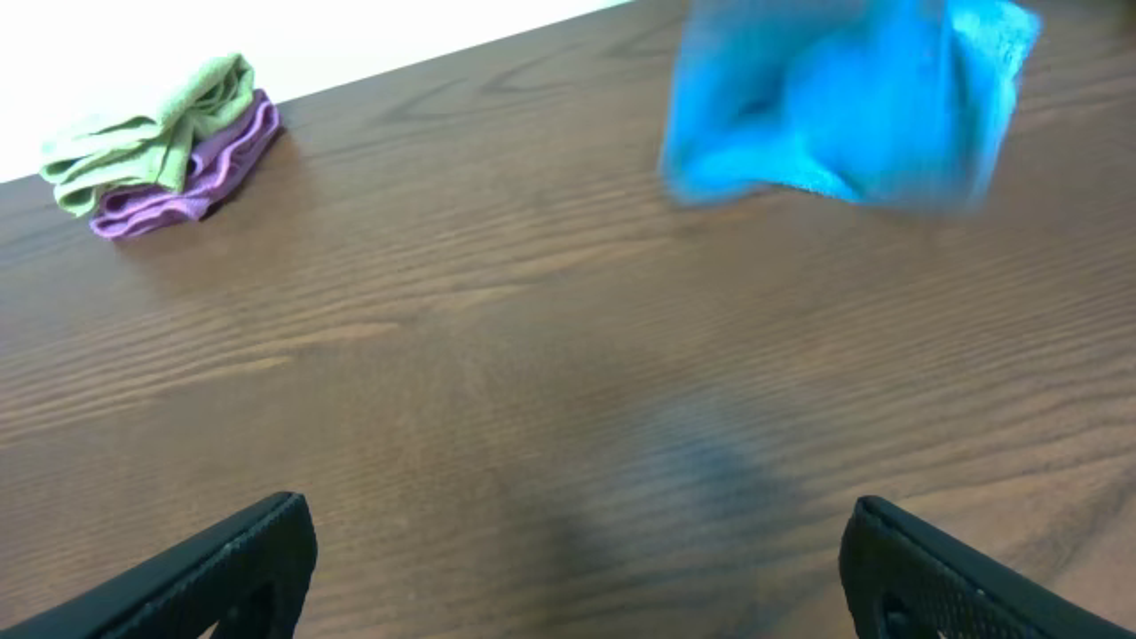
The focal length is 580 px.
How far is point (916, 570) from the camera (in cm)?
7.5
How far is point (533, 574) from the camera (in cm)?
21.5
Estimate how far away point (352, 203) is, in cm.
41.1
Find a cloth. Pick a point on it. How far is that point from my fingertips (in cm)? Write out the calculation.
Where the fingertips would meet: at (566, 524), depth ≈ 9.5 cm
Cloth: at (139, 210), depth ≈ 41.3 cm
Ahead = object depth − fingertip depth = 41.3 − 9.5 = 31.8 cm
Right of the fingertips ≈ -31.3 cm
Down from the fingertips ≈ -11.4 cm
Distance = √(ahead² + right² + down²) = √(31.8² + (-31.3)² + (-11.4)²) = 46.1 cm
